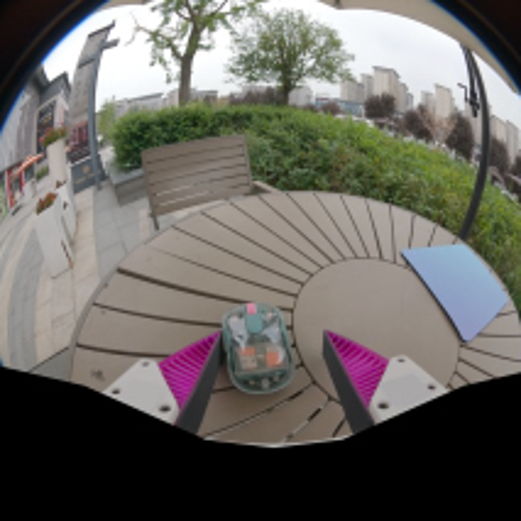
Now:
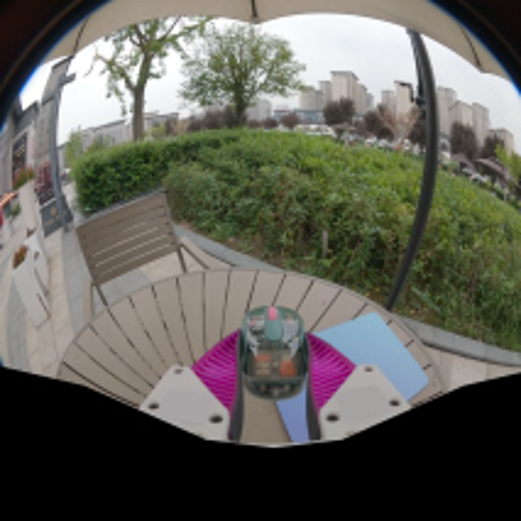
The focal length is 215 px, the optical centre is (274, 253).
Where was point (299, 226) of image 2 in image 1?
hidden
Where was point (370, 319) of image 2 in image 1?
[463, 248]
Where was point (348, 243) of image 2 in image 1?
hidden
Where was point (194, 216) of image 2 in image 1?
hidden
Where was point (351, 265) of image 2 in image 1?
hidden
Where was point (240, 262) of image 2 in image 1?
hidden
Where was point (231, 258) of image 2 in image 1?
hidden
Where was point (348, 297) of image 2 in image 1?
[442, 232]
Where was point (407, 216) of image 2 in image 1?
[454, 202]
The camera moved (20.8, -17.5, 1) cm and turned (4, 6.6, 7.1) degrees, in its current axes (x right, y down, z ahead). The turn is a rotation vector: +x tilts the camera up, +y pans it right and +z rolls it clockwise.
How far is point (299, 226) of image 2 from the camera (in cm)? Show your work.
Match in image 1: hidden, so can't triangulate
Estimated depth ≈ 175.0 cm
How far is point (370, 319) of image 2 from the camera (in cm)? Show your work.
Match in image 1: (463, 248)
Lens distortion: too large to triangulate
Estimated depth ≈ 39.8 cm
